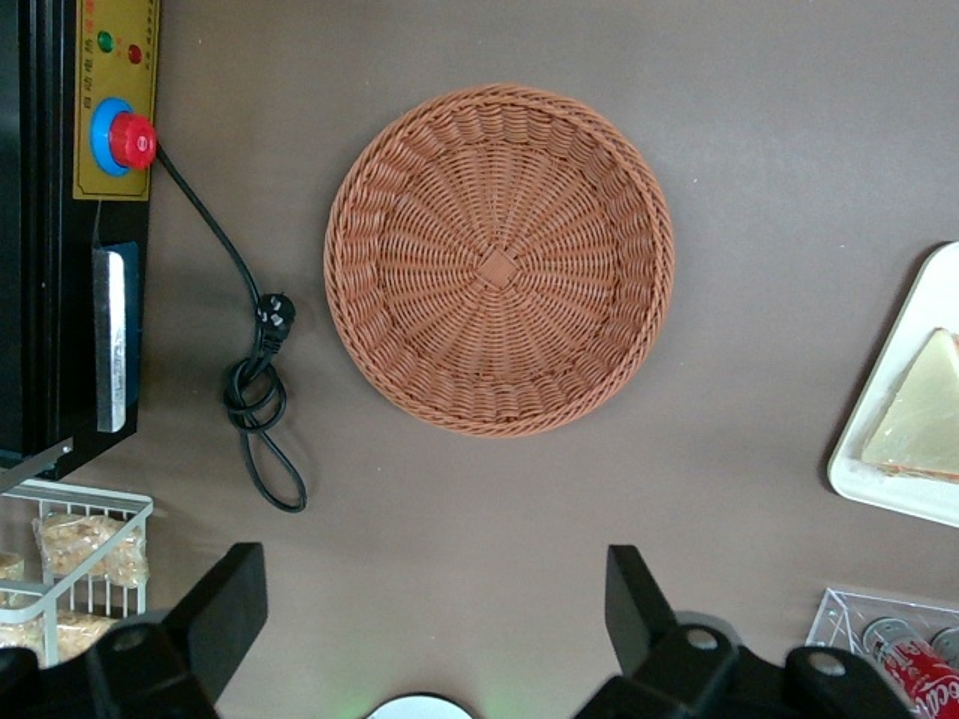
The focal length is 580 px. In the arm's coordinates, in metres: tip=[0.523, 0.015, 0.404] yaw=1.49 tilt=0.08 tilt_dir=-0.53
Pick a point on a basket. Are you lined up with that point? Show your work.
Basket: pixel (499, 256)
Spot straight below the gripper: (481, 326)
Gap right in the picture ≈ 0.017 m
Gap up in the picture ≈ 0.064 m
Picture right, in the arm's axes = (cos(yaw), sin(yaw)) = (cos(1.49), sin(1.49)) = (0.081, 0.997)
Picture up, in the arm's axes = (-sin(yaw), cos(yaw)) = (-0.997, 0.081)
Move = gap right · picture right + gap up · picture up = 0.017 · (0.081, 0.997) + 0.064 · (-0.997, 0.081) = (-0.062, 0.022) m
New position = tip + move = (0.523, 0.015) + (-0.062, 0.022) = (0.461, 0.037) m
Distance to move = √((-0.062)² + 0.022²) = 0.066 m
Lined up (within 0.02 m)? 0.066 ≥ 0.02, so no
